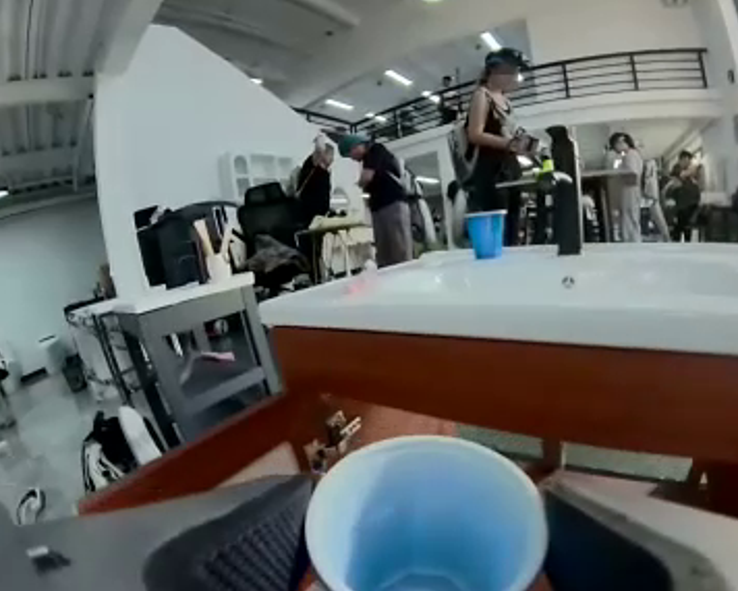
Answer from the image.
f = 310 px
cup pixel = (428, 511)
